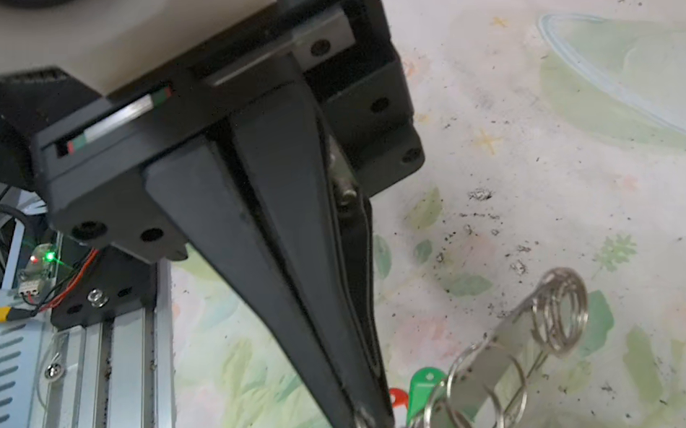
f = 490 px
Question: Point [206, 212] — depth? [millimetres]
Answer: 122 mm, roughly.

Question: closest to cam between point [236, 14] and point [400, 273]?
Answer: Going with point [236, 14].

Question: What's the camera's distance to point [572, 142]? [millimetres]
Answer: Roughly 393 mm from the viewpoint.

Question: Estimate depth: point [160, 150]. [millimetres]
Answer: Somewhere near 127 mm.

Question: How far from point [648, 246] is point [449, 354]? [millimetres]
Answer: Around 161 mm.

Question: What's the distance from my viewpoint to point [449, 354]? [millimetres]
Answer: About 301 mm.

